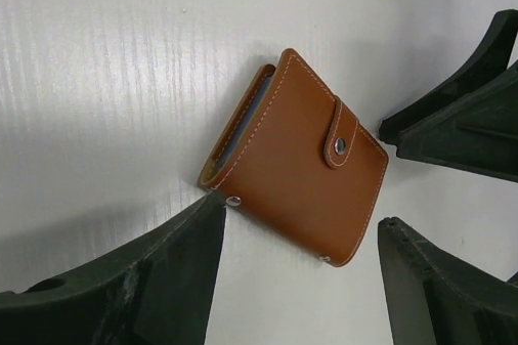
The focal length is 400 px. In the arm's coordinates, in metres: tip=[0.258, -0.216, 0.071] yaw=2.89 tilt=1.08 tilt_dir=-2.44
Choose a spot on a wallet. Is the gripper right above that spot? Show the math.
Wallet: at (295, 160)
Where the gripper would land: (228, 213)
Offset right in the image ≈ 0.032 m
Offset up in the image ≈ 0.024 m
Image right, in the arm's axes = (cos(yaw), sin(yaw)) = (cos(2.89), sin(2.89)) = (-0.969, 0.249)
Image up, in the arm's axes = (-sin(yaw), cos(yaw)) = (-0.249, -0.969)
Move = offset right × image right + offset up × image up = 0.032 × (-0.969, 0.249) + 0.024 × (-0.249, -0.969) = (-0.037, -0.015) m
Target = tip + move = (0.258, -0.216) + (-0.037, -0.015) = (0.221, -0.231) m
Distance to move = √((-0.037)² + (-0.015)²) = 0.040 m
Lined up (within 0.02 m)? 0.040 ≥ 0.02, so no
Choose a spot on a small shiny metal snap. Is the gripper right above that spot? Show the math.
Small shiny metal snap: at (340, 144)
Where the gripper would land: (228, 213)
Offset right in the image ≈ 0.063 m
Offset up in the image ≈ 0.031 m
Image right, in the arm's axes = (cos(yaw), sin(yaw)) = (cos(2.89), sin(2.89)) = (-0.969, 0.249)
Image up, in the arm's axes = (-sin(yaw), cos(yaw)) = (-0.249, -0.969)
Move = offset right × image right + offset up × image up = 0.063 × (-0.969, 0.249) + 0.031 × (-0.249, -0.969) = (-0.069, -0.014) m
Target = tip + move = (0.258, -0.216) + (-0.069, -0.014) = (0.189, -0.230) m
Distance to move = √((-0.069)² + (-0.014)²) = 0.070 m
Lined up (within 0.02 m)? 0.070 ≥ 0.02, so no
